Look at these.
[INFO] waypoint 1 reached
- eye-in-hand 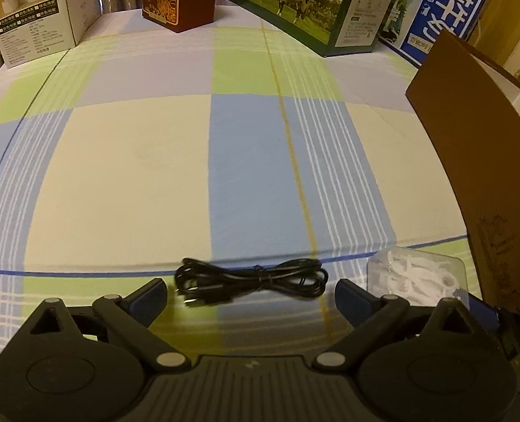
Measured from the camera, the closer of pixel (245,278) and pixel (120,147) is pixel (245,278).
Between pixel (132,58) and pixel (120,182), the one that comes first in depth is pixel (120,182).
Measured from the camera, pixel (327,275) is 17 centimeters away.
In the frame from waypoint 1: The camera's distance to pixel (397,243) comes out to 20 centimeters.
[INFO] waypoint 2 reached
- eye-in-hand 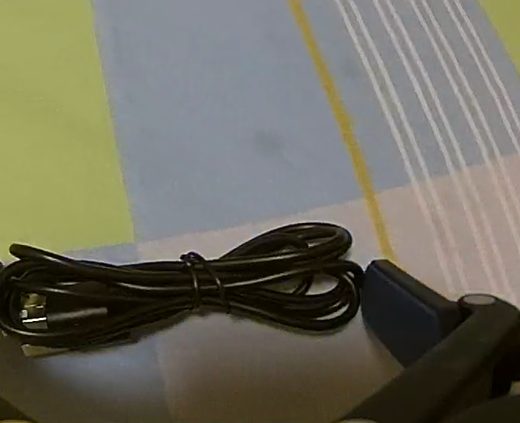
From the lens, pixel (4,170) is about 16 centimeters away.
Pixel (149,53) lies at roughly 18 centimeters from the camera.
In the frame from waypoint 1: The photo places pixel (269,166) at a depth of 22 centimeters.
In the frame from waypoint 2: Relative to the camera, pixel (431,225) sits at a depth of 18 centimeters.
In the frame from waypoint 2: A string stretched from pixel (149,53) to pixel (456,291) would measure 12 centimeters.
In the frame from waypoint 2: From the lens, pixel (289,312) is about 15 centimeters away.
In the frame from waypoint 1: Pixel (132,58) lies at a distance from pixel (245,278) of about 28 centimeters.
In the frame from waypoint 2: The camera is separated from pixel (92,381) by 15 centimeters.
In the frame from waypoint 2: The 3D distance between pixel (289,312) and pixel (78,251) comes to 6 centimeters.
